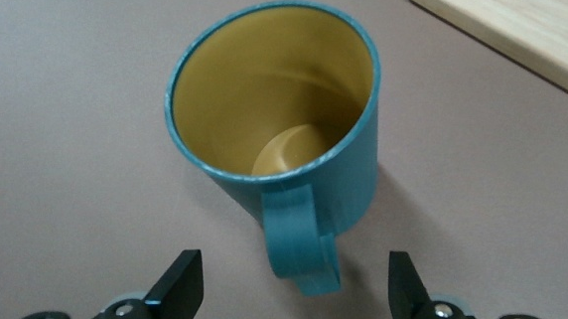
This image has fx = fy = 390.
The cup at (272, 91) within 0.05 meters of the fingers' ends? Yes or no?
No
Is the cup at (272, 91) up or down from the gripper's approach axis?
up
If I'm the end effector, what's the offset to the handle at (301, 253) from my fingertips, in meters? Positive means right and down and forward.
(0.005, -0.025, -0.035)
